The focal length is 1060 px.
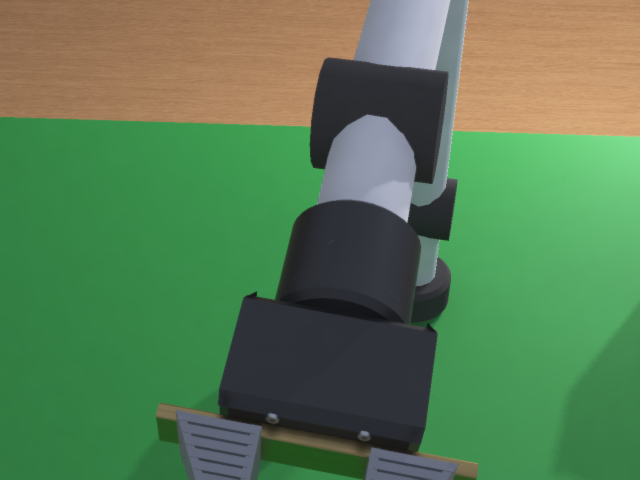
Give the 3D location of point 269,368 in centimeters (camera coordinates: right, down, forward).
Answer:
(-1.9, 4.8, 39.2)

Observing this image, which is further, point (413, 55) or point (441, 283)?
point (441, 283)

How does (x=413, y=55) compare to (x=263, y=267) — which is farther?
(x=263, y=267)

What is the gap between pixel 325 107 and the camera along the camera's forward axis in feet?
1.559

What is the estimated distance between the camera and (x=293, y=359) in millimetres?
395

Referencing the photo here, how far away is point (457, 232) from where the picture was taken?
3.434 ft

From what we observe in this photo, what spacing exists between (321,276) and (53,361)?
55.7cm

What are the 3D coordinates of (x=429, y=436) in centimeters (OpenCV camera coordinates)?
(8.9, 15.9, 85.6)

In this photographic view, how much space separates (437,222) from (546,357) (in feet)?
0.528

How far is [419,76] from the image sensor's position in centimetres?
47.9

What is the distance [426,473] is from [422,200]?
51.3 cm

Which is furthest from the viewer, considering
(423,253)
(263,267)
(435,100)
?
(263,267)

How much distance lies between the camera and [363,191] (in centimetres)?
44.6

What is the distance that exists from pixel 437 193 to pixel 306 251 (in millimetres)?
461

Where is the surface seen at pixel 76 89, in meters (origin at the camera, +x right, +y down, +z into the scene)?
(-0.574, -0.355, 2.492)

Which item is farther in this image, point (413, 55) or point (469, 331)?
point (469, 331)

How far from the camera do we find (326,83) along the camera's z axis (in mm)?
478

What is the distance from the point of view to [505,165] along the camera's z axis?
3.708ft

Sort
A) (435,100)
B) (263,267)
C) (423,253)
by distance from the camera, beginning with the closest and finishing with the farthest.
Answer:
(435,100) → (423,253) → (263,267)

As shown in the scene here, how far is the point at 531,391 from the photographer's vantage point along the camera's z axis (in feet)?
2.932

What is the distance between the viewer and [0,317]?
0.948m

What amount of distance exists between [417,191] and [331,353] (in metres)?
0.483

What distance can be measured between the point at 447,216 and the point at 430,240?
3.9 centimetres
